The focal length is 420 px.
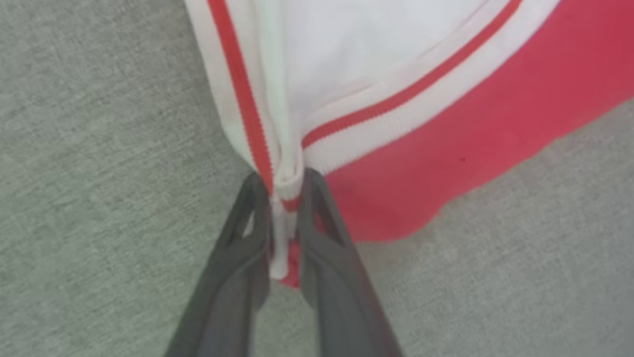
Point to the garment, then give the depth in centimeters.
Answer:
[439, 13], 12.5 centimeters

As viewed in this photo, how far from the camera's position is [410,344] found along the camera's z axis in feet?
0.491

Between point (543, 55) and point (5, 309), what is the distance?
0.619ft

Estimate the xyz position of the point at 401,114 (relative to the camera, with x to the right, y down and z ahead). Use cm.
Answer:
(2.6, -2.0, 12.6)

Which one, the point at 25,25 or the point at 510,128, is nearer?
the point at 25,25

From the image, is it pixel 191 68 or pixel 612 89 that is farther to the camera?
pixel 612 89

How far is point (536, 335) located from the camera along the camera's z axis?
159mm

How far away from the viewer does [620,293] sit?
0.532 feet

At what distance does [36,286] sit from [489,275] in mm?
149

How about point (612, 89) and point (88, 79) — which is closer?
point (88, 79)

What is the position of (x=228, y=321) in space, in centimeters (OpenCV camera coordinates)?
(-1.4, 2.3, 6.7)

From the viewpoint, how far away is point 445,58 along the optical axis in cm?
12.6

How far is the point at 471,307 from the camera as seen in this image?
151mm

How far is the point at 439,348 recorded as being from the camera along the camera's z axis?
0.501 ft

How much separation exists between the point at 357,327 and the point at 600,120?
0.129m

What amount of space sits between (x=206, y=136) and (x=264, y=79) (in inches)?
0.98

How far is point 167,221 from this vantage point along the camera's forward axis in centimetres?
12.6

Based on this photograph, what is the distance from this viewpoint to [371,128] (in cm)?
12.6
